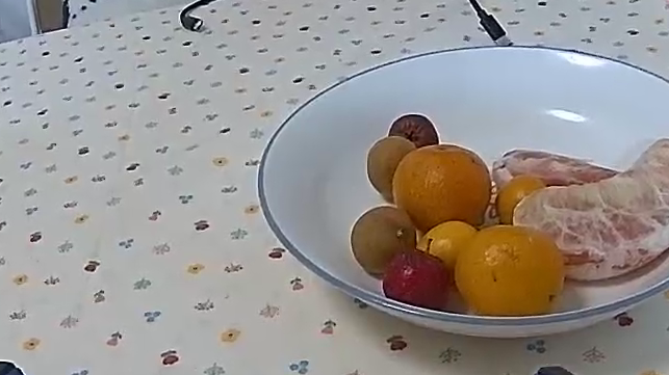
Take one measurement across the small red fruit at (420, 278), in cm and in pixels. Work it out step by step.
True size: about 2.5 cm
Opposite edges: (384, 272), (452, 284)
Size in the image = sqrt((452 - 384)^2 + (284 - 272)^2) = 69 px
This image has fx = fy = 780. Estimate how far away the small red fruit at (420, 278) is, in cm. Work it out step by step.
Depth = focal length * true size / size in the image = 780 * 2.5 / 69 = 28.3 cm
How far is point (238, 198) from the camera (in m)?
0.39
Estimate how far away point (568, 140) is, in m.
0.36
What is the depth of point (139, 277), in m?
0.35
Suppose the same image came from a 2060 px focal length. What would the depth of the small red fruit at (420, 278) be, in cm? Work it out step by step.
Depth = focal length * true size / size in the image = 2060 * 2.5 / 69 = 74.6 cm
